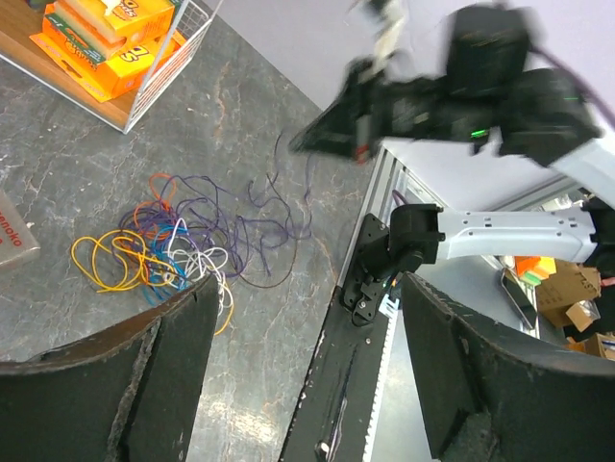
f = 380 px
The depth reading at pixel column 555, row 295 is 257.8 cm.
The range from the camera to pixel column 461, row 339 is 8.8 cm.
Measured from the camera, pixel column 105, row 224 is 40.8 cm away.
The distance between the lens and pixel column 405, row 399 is 57.0 cm.
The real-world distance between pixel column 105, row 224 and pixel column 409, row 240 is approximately 37.5 cm.
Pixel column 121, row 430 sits 7.3 cm from the camera.
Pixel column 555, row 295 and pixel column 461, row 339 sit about 301.0 cm from each other.
